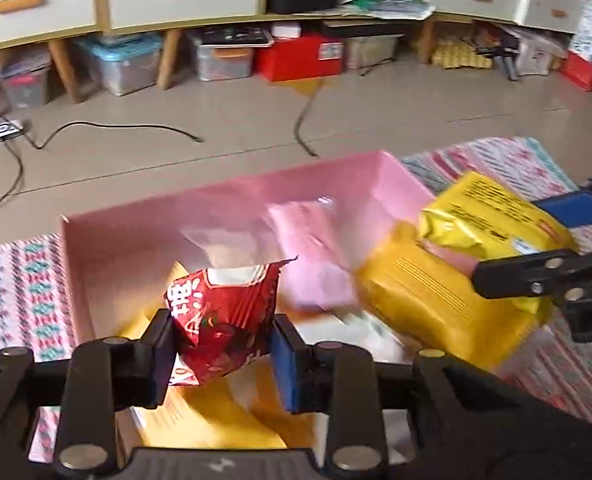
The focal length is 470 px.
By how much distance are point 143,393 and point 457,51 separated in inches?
67.91

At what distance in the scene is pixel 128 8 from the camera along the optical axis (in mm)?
900

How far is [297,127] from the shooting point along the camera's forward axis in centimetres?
107.4

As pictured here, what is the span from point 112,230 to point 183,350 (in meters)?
0.175

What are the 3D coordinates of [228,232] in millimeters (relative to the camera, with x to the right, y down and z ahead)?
(-44, -5, 305)

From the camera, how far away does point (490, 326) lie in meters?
0.248

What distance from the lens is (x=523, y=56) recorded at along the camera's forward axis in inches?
61.62

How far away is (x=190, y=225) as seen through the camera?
1.044 ft

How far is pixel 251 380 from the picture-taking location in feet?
0.784

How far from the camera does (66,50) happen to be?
0.937m

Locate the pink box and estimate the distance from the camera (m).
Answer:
[236,189], 0.320 m

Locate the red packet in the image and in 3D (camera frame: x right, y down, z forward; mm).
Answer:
(221, 326), at (-22, 26, 137)

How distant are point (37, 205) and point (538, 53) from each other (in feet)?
5.997

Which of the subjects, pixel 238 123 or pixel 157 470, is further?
pixel 238 123

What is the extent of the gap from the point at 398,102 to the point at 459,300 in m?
1.110

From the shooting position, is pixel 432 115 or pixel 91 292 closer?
pixel 91 292

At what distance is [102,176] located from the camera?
2.813 ft

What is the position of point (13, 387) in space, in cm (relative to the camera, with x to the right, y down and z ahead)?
(-5.2, 2.9, 7.3)

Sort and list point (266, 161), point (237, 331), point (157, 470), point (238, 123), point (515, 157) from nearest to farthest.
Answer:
point (157, 470), point (237, 331), point (515, 157), point (266, 161), point (238, 123)
